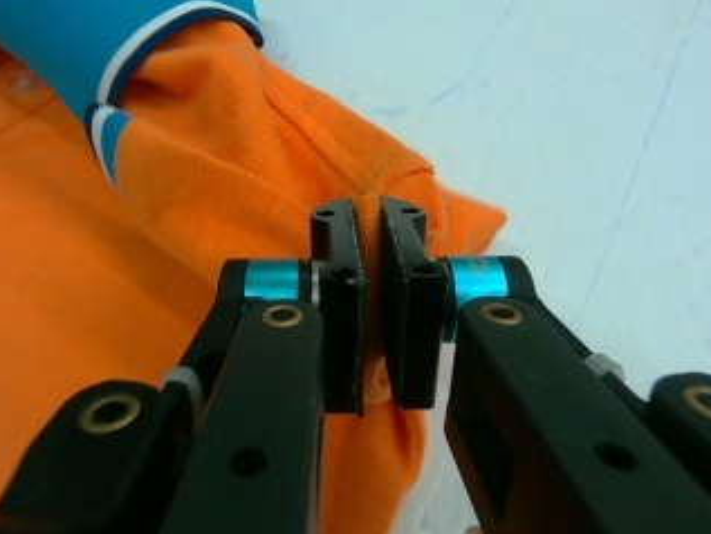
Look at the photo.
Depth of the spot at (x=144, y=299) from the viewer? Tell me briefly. It's roughly 151 mm from the lens.
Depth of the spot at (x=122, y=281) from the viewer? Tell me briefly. It's roughly 155 mm from the lens.
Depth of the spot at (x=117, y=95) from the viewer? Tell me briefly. It's roughly 156 mm from the lens.
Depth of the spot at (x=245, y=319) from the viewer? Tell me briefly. It's roughly 73 mm from the lens.
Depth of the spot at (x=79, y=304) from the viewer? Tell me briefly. It's roughly 151 mm from the lens.
